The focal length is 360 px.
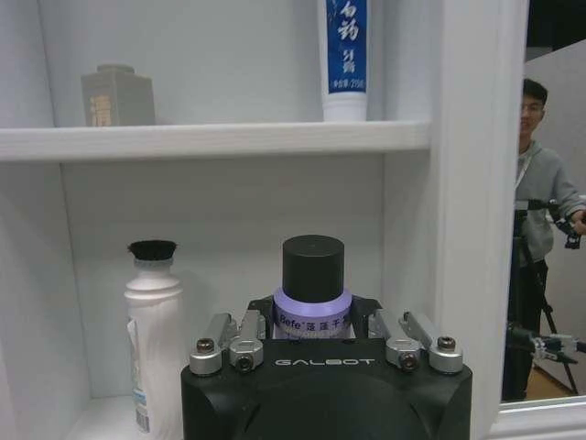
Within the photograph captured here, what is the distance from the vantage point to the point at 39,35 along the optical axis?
10.40 inches

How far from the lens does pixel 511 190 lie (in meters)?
0.21

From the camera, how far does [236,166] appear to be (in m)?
0.30

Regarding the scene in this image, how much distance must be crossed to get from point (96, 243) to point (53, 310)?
0.06 m

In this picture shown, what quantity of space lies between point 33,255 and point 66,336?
0.252 feet

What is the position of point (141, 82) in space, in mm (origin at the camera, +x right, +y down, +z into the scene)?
(-106, -98, 247)

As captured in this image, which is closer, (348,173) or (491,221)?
(491,221)

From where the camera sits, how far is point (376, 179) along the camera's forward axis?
31.9 centimetres

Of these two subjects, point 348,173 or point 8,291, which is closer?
point 8,291

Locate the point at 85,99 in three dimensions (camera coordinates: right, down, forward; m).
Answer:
(-0.141, -0.084, 0.240)

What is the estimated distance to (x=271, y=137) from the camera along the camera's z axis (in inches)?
8.36

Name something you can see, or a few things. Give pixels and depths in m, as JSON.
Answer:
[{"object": "white bottle", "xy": [153, 343], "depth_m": 0.244}, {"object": "grey-green squarish bottle", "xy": [116, 96], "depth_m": 0.231}]

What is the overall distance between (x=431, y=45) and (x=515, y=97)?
0.187 feet

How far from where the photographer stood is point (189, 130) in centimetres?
20.7

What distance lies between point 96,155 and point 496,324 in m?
0.26

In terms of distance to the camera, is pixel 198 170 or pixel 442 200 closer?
pixel 442 200

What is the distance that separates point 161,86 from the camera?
0.29 meters

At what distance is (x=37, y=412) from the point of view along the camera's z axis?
24.2cm
